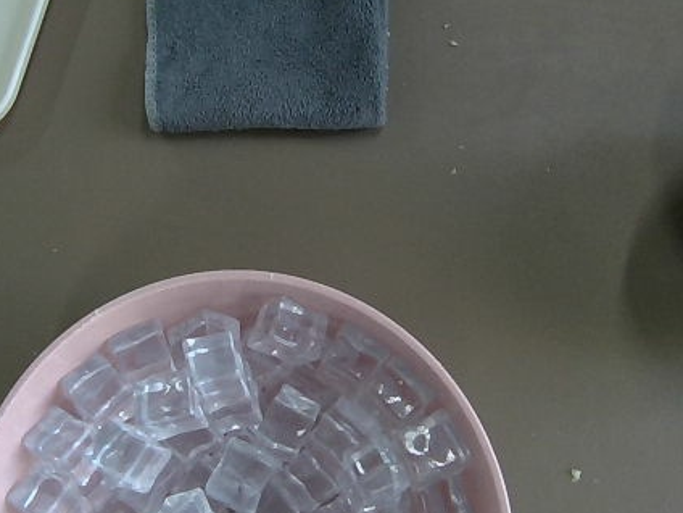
Do you have the ice in sight? Yes or no?
Yes.

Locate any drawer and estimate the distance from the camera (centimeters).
I can't spot any drawer.

Give an estimate of the distance between the spot at (x=588, y=68) and the spot at (x=604, y=473).
About 20.0 cm.

